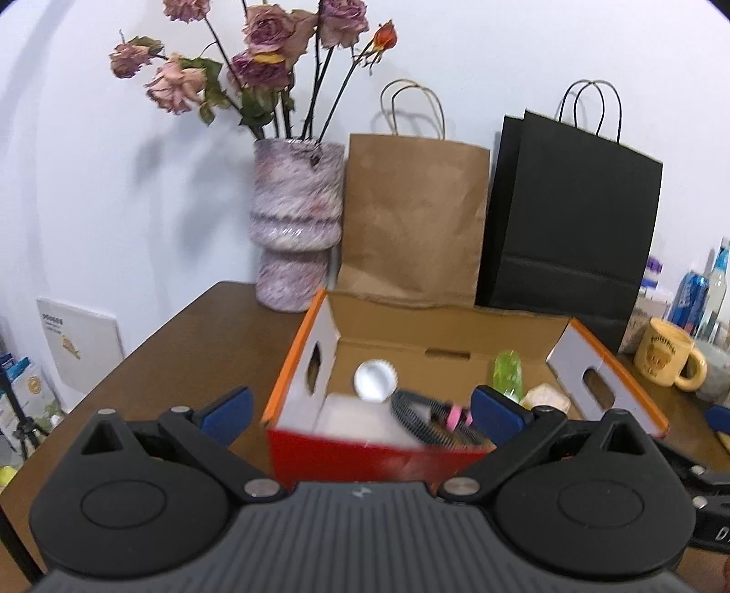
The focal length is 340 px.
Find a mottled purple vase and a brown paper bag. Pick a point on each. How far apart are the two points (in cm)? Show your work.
Mottled purple vase: pixel (297, 194), depth ≈ 40.8 cm
Brown paper bag: pixel (414, 215), depth ≈ 46.1 cm
Offset in the image plane ≈ 15.4 cm
Depth offset = 46.1 - 40.8 = 5.3 cm
Total distance = sqrt(offset in the image plane^2 + depth offset^2) = sqrt(15.4^2 + 5.3^2) = 16.3 cm
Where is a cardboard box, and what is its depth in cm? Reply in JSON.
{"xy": [442, 351], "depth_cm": 42.1}
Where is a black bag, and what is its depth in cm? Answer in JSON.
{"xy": [569, 229], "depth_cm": 39.5}
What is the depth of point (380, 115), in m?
0.468
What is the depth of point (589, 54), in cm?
36.5
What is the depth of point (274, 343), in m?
0.408
